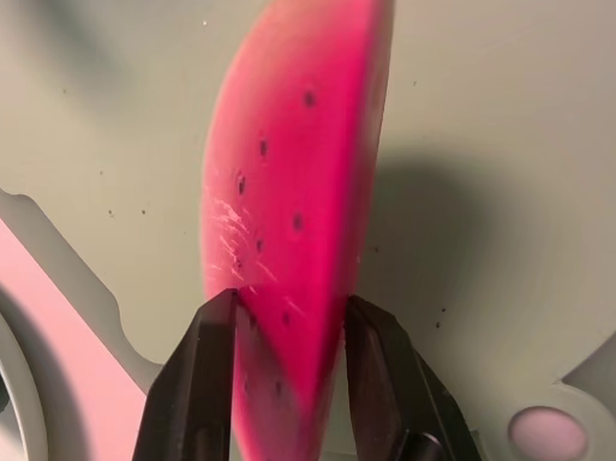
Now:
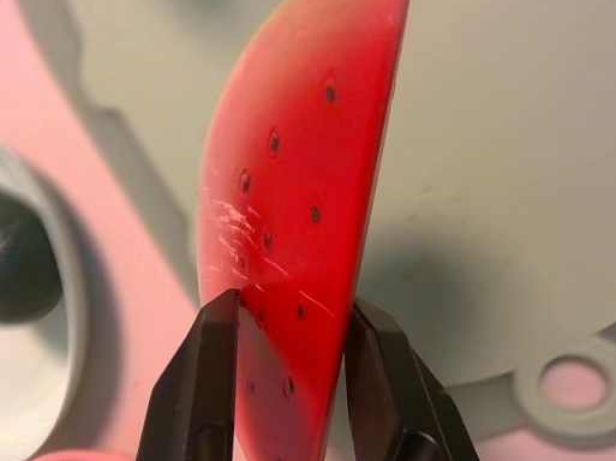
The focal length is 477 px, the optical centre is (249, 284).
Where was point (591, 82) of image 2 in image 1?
[507, 92]
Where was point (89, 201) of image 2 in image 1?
[25, 286]
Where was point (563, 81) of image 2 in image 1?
[477, 95]
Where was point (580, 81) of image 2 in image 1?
[495, 92]
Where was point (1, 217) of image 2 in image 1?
out of view
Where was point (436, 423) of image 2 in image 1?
on the gripper
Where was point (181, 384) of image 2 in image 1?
on the gripper
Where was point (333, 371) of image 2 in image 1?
on the gripper
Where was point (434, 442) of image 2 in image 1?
on the gripper
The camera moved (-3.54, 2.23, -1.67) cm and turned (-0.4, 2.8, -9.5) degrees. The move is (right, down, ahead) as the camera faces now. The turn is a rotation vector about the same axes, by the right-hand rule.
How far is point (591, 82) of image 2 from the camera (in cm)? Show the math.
Same point in image 1: (507, 92)
Lens distortion: small
With the camera's turn undone = (507, 92) rotated by (0.4, -2.8, 9.5) degrees = (506, 136)
Shift in x = 506 − 591 = -85 px
Pixels from centre = 506 − 249 = 257 px
Depth = (focal length × move right − pixels from centre × move ahead) / shift = (477 × (-3.54) − 257 × (-1.67)) / (-85) = (-1688.58 − (-429.19)) / (-85) = -1259.39 / (-85) = 14.8 cm
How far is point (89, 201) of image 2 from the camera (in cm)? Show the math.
Same point in image 1: (25, 286)
Lens distortion: small
With the camera's turn undone = (25, 286) rotated by (0.4, -2.8, 9.5) degrees = (-1, 243)
Shift in x = -1 − 89 = -90 px
Pixels from centre = -1 − 249 = -250 px
Depth = (focal length × move right − pixels from centre × move ahead) / shift = (477 × (-3.54) − (-250) × (-1.67)) / (-90) = (-1688.58 − 417.5) / (-90) = -2106.08 / (-90) = 23.4 cm
